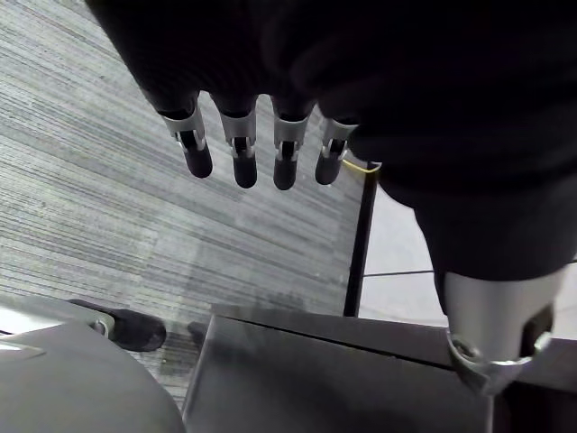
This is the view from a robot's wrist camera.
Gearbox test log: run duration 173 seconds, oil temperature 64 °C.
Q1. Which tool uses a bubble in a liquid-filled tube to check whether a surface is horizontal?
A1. A spirit level

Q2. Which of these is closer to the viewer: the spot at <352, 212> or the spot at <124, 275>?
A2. spot at <124, 275>

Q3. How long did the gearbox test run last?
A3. 173 seconds

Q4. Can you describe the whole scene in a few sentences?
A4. A black robotic hand with silver joints and dark fingertips reaches in from the top, above a grey floor with a streaky, striped pattern. A dark flat-topped object sits at the bottom, and a rounded grey shape fills the lower left corner. On the right there is a white tiled surface beyond a dark strip, with a bit of thin yellow cord or wire near the fingers.

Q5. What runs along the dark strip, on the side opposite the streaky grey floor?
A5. A white tiled surface

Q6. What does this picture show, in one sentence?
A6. It shows a close view of a black and silver robotic hand over a grey streaked floor, with a dark flat-topped object below it.

